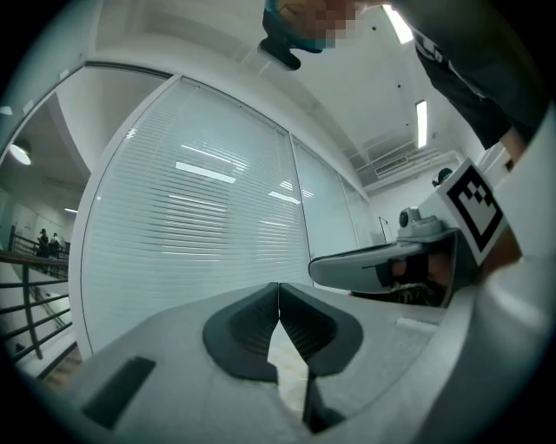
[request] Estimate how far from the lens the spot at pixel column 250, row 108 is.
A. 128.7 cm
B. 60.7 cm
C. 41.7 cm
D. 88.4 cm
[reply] D.
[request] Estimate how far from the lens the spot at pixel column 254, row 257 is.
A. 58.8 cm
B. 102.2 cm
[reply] A.
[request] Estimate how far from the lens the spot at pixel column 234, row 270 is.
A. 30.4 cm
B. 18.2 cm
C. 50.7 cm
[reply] C.
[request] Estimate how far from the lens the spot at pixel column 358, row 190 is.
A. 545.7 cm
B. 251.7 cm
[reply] B.
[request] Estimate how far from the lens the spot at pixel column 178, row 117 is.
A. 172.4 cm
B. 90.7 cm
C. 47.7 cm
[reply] C.
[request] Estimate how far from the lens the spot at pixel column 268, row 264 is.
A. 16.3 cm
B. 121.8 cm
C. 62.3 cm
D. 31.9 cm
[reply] C.
